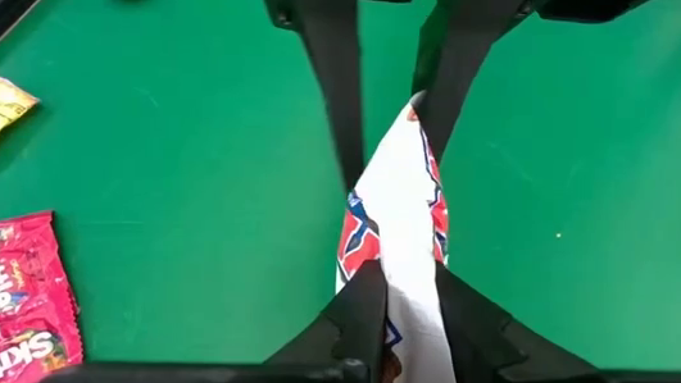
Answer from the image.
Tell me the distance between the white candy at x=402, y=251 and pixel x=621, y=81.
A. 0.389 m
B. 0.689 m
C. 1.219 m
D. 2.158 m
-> A.
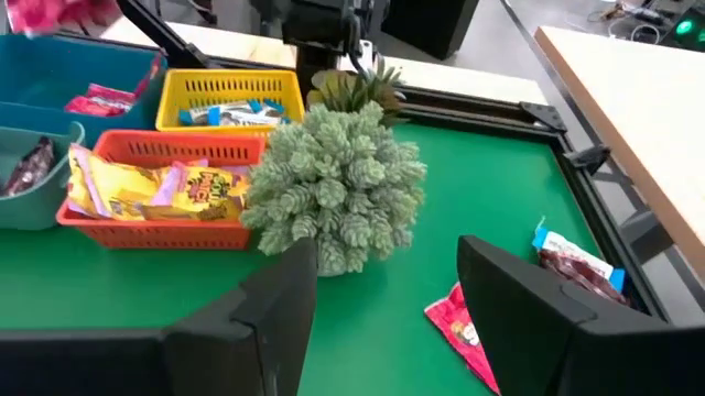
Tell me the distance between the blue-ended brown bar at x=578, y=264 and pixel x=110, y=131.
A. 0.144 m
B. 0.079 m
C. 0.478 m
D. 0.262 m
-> C.
